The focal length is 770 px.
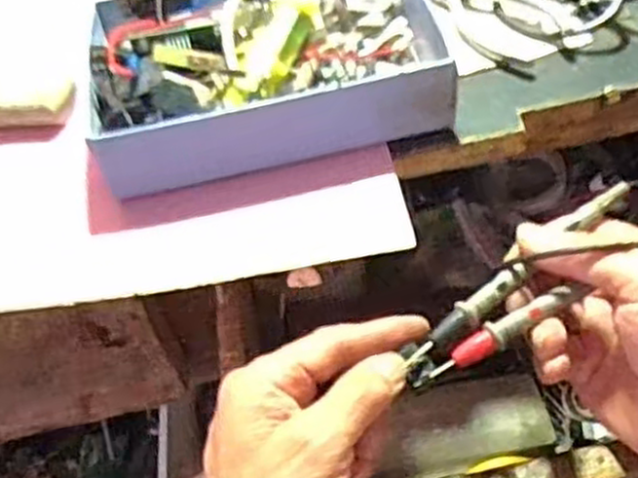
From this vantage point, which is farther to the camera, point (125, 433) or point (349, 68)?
point (125, 433)

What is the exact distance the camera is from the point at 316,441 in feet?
1.008

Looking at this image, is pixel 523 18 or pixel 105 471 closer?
pixel 523 18

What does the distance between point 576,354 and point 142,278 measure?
0.684ft

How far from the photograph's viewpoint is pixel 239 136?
1.275 feet

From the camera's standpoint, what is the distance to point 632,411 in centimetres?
33.9

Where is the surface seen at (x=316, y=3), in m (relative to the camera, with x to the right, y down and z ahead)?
(-0.001, -0.130, 0.427)

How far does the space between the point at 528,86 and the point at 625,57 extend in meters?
0.060

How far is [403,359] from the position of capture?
35.0cm

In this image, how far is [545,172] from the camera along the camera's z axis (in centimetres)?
56.6

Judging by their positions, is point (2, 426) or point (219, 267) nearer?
point (219, 267)

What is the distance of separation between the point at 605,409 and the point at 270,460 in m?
0.158

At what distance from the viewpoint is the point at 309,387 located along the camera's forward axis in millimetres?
337

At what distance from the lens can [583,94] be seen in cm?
40.7

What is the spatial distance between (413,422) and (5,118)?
0.289 m

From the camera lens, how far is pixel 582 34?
0.436 m

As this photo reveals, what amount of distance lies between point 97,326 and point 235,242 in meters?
0.161

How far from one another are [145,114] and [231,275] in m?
0.093

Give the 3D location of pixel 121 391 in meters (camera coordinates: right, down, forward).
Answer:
(-0.133, 0.103, 0.528)

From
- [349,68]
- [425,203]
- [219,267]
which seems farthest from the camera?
[425,203]

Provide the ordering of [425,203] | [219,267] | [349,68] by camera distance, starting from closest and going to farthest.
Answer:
[219,267] → [349,68] → [425,203]

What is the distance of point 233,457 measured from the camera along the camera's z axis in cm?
31.2

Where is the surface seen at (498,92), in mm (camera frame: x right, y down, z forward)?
(98, -80, 418)
